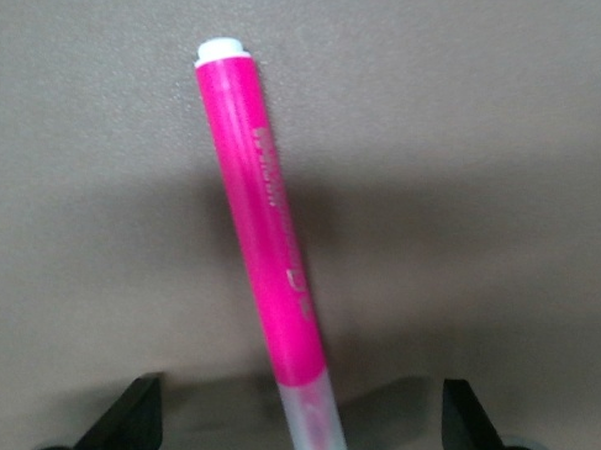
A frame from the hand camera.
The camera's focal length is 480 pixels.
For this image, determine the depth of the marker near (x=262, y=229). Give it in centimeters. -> 12.8 centimeters
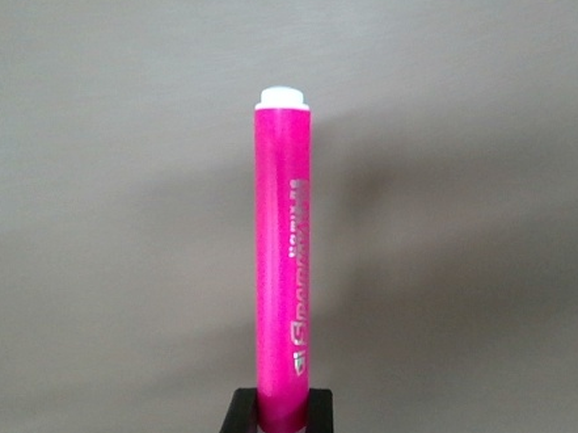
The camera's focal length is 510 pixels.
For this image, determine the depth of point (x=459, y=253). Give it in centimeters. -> 20.0 centimeters
